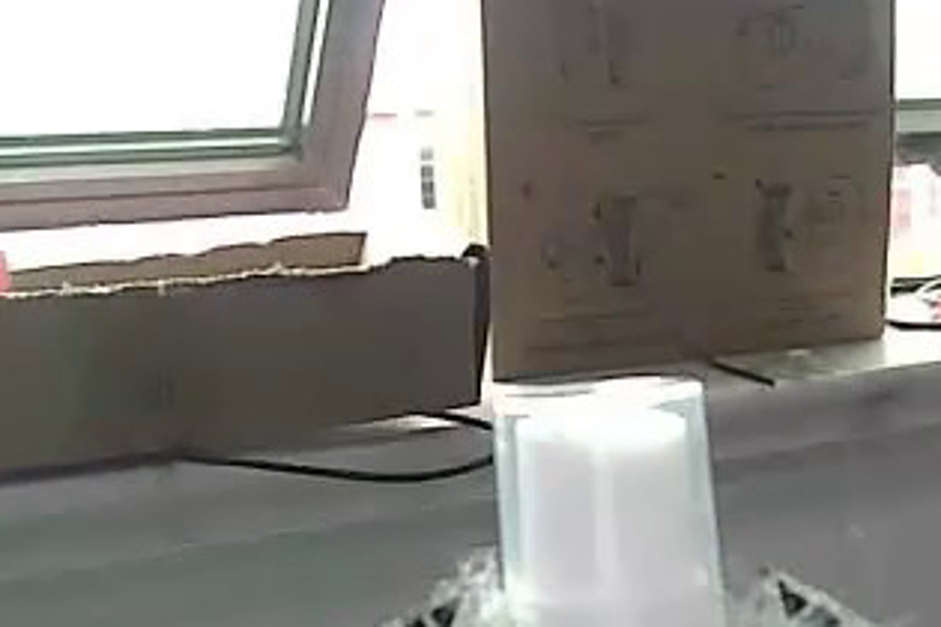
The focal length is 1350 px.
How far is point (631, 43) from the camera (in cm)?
51.5
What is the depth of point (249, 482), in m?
0.42
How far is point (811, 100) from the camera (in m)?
0.55
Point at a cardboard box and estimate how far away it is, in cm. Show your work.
Location: (667, 105)
Opposite edges: (440, 127), (891, 133)
Apparent size = sqrt((891 - 440)**2 + (133 - 127)**2) = 451 px
Actual size ~ 19.1 cm
Distance = focal length * actual size / apparent size = 1350 * 19.1 / 451 = 57.2 cm
